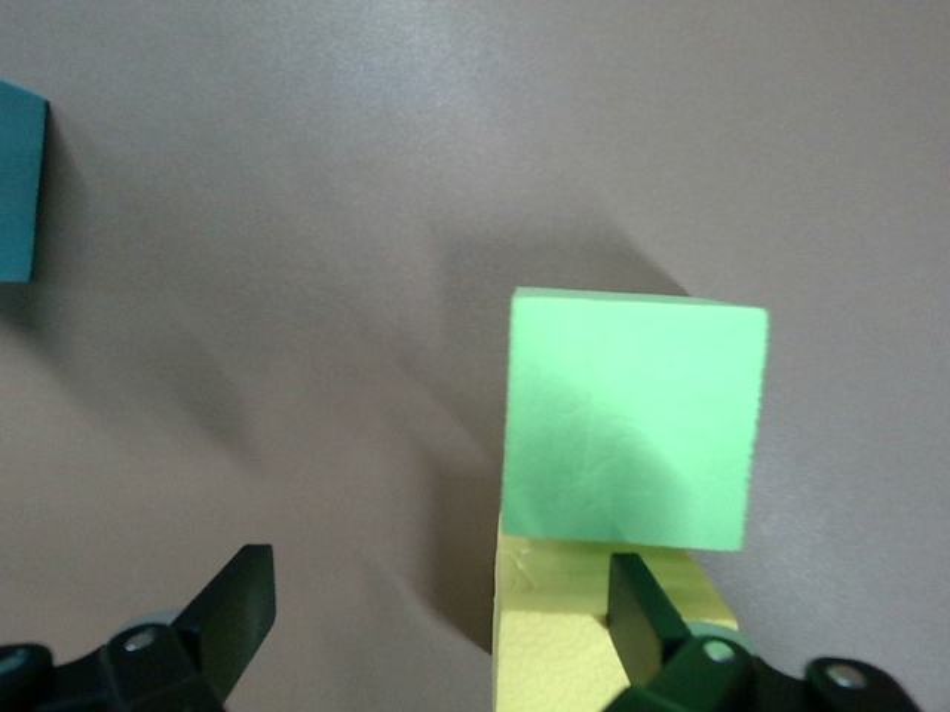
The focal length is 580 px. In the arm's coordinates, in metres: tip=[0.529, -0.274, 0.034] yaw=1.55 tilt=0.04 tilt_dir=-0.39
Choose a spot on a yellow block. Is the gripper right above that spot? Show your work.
Yellow block: at (555, 656)
Spot straight below the gripper: (452, 523)
Error right in the picture ≈ 0.029 m
Error up in the picture ≈ -0.007 m
Picture right, in the arm's axes = (cos(yaw), sin(yaw)) = (cos(1.55), sin(1.55)) = (0.021, 1.000)
Picture up, in the arm's axes = (-sin(yaw), cos(yaw)) = (-1.000, 0.021)
Move = error right × picture right + error up × picture up = 0.029 × (0.021, 1.000) + (-0.007) × (-1.000, 0.021) = (0.008, 0.029) m
Target = tip + move = (0.529, -0.274) + (0.008, 0.029) = (0.537, -0.245) m
Length of the move = √(0.008² + 0.029²) = 0.030 m
Lined up (within 0.02 m)? 0.030 ≥ 0.02, so no
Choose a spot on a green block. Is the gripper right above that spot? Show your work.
Green block: at (634, 389)
Spot straight below the gripper: (452, 523)
Error right in the picture ≈ 0.048 m
Error up in the picture ≈ 0.058 m
Picture right, in the arm's axes = (cos(yaw), sin(yaw)) = (cos(1.55), sin(1.55)) = (0.021, 1.000)
Picture up, in the arm's axes = (-sin(yaw), cos(yaw)) = (-1.000, 0.021)
Move = error right × picture right + error up × picture up = 0.048 × (0.021, 1.000) + 0.058 × (-1.000, 0.021) = (-0.057, 0.049) m
Target = tip + move = (0.529, -0.274) + (-0.057, 0.049) = (0.472, -0.225) m
Length of the move = √((-0.057)² + 0.049²) = 0.075 m
Lined up (within 0.02 m)? 0.075 ≥ 0.02, so no
